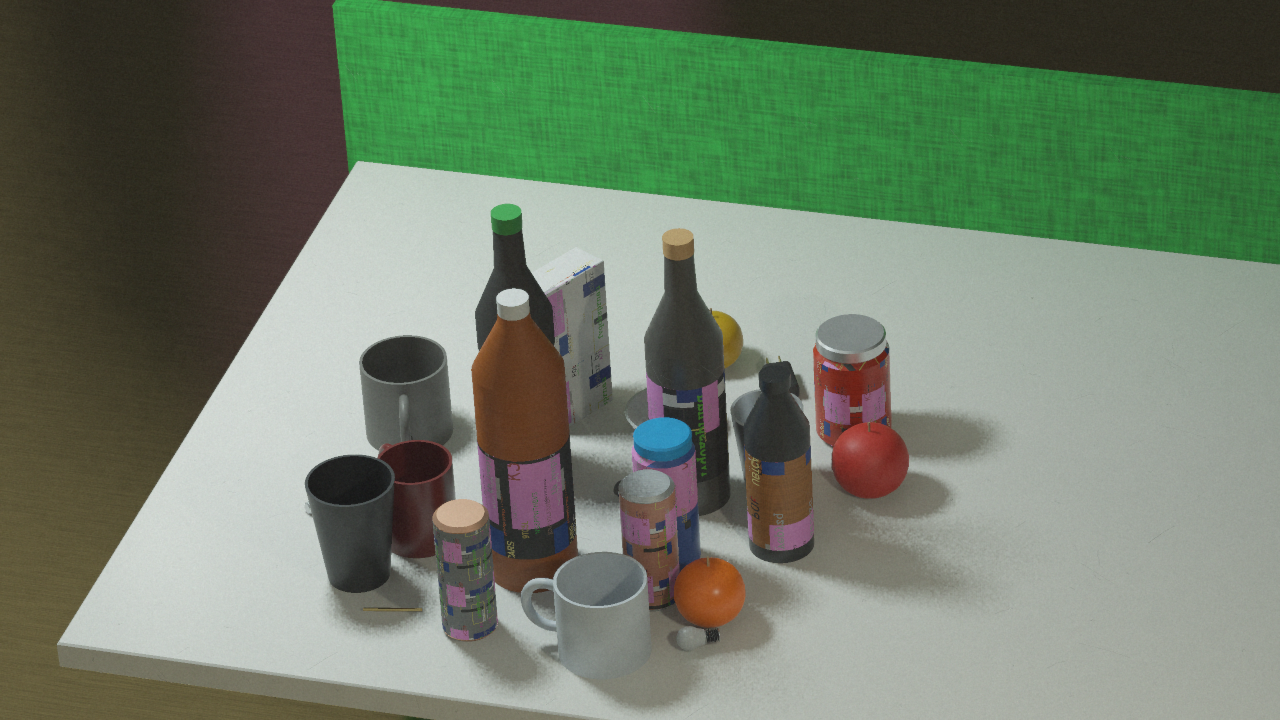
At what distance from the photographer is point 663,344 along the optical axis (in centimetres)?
481.9

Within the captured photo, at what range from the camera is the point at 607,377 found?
507.1cm

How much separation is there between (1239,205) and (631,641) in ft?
2.994

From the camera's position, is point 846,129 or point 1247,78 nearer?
point 846,129

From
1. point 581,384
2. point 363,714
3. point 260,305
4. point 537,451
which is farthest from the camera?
point 260,305

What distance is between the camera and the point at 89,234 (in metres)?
6.730

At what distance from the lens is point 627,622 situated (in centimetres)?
468.5

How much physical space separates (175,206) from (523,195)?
144.4cm

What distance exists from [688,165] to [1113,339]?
0.528 meters

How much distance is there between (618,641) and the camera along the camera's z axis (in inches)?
184.69

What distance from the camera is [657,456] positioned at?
15.621 ft

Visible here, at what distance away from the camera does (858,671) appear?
4.703m

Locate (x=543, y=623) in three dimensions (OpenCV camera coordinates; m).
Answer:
(-0.091, 0.248, 4.749)

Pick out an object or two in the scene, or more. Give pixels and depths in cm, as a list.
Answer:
- bulb (696, 637): 473.0 cm
- can (651, 531): 473.8 cm

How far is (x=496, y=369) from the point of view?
4702 mm

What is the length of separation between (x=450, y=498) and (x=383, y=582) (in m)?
0.104

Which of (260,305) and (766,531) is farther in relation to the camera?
(260,305)

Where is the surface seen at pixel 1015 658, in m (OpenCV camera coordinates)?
(0.351, 0.279, 4.707)
